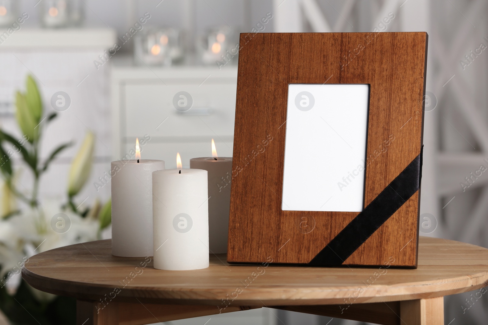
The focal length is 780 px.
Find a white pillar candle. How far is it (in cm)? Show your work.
Position in the image: (133, 206)
Endpoints: (130, 256), (138, 142)
Apparent size = √((138 - 130)² + (256 - 142)²) = 114 px
Real size ≈ 11.6 cm
Depth = focal length × real size / apparent size = 780 × 11.6 / 114 = 79.4 cm
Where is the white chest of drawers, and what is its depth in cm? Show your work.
Position in the image: (168, 121)
Endpoints: (112, 111), (234, 110)
Apparent size = √((234 - 112)² + (111 - 110)²) = 122 px
Real size ≈ 25.9 cm
Depth = focal length × real size / apparent size = 780 × 25.9 / 122 = 165.6 cm
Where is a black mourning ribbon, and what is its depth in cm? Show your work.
Position in the image: (372, 217)
Endpoints: (312, 265), (422, 150)
Apparent size = √((422 - 312)² + (265 - 150)²) = 159 px
Real size ≈ 15.1 cm
Depth = focal length × real size / apparent size = 780 × 15.1 / 159 = 74.1 cm
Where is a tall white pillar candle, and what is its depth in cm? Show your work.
Position in the image: (180, 219)
Endpoints: (178, 154), (181, 269)
Apparent size = √((181 - 178)² + (269 - 154)²) = 115 px
Real size ≈ 10.8 cm
Depth = focal length × real size / apparent size = 780 × 10.8 / 115 = 73.3 cm
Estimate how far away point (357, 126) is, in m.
0.759
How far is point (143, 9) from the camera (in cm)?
194.7
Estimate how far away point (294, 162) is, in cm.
76.1
